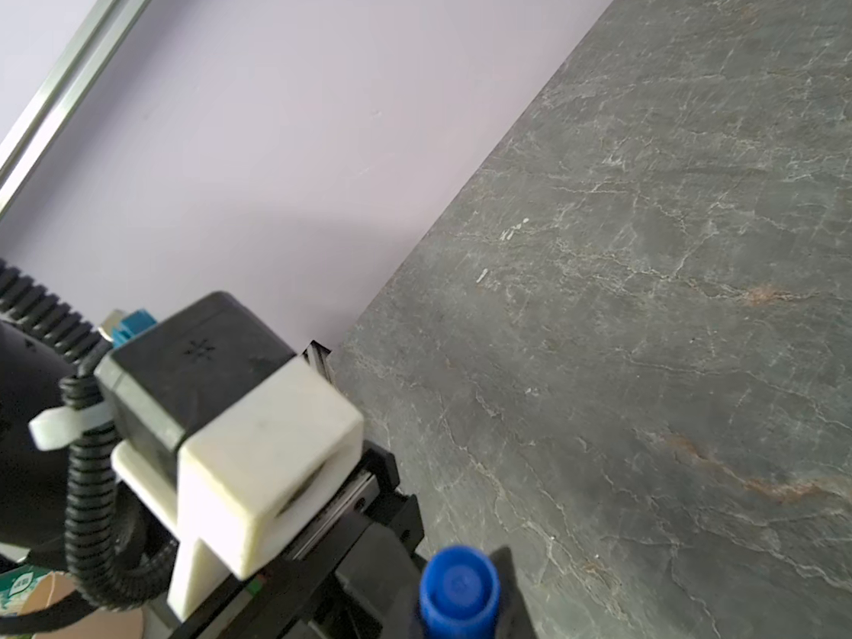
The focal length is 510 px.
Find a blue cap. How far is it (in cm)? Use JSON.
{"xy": [461, 581], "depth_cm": 8.3}
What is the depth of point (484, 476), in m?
0.40
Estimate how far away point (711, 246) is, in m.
0.36
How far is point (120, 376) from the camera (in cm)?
9.8
